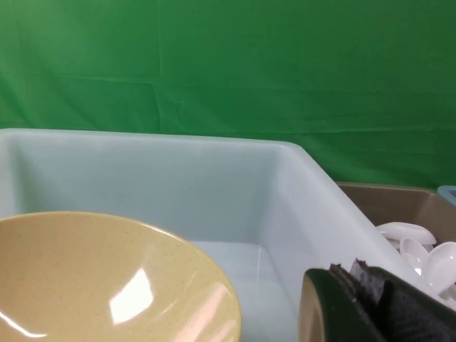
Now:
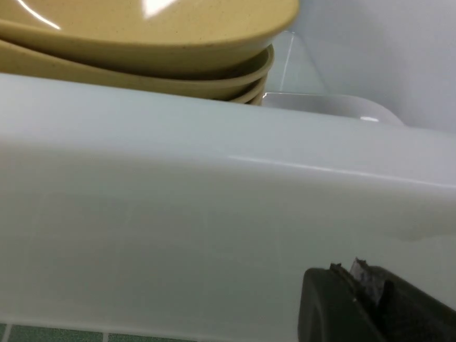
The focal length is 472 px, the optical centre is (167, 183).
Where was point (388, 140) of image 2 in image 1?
out of view
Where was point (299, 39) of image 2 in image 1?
[265, 251]
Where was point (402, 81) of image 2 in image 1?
hidden
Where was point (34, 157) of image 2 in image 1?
out of view
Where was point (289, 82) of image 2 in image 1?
[259, 310]
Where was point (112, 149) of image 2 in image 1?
out of view
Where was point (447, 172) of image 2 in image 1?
out of view
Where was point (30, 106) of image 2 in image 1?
out of view
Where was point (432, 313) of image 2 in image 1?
on the gripper
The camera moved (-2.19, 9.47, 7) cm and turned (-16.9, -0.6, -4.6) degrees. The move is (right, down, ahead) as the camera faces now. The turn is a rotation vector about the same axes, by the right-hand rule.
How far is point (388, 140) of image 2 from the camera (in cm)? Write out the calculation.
Same point in image 1: out of view, so can't triangulate
Depth by eye ≈ 13.8 cm
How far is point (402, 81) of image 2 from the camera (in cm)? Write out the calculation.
Same point in image 1: hidden, so can't triangulate
Depth by eye ≈ 36.5 cm
